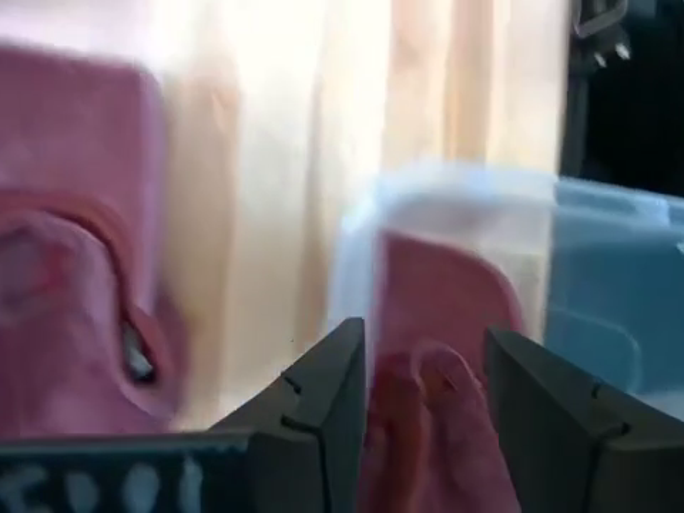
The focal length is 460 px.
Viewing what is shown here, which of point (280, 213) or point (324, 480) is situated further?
point (280, 213)

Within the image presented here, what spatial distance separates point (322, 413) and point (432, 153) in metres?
0.28

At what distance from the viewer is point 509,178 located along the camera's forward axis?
168 mm

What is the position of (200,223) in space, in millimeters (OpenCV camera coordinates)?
(-85, -20, 290)

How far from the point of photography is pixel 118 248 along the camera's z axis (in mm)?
250

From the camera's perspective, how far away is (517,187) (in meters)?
0.17

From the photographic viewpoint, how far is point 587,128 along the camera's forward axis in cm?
35.3

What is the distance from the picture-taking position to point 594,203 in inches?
7.01

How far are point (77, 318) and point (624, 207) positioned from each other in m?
0.28

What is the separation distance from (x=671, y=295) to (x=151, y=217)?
0.26 m

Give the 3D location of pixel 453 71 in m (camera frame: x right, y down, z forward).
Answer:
(0.081, -0.133, 0.326)

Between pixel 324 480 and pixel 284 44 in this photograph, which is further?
pixel 284 44

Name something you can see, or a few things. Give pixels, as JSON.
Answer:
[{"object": "bin", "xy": [641, 314]}]

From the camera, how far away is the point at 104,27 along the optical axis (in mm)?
274

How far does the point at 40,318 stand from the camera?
26.1 cm

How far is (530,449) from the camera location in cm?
7.6

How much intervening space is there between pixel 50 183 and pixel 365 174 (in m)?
0.18
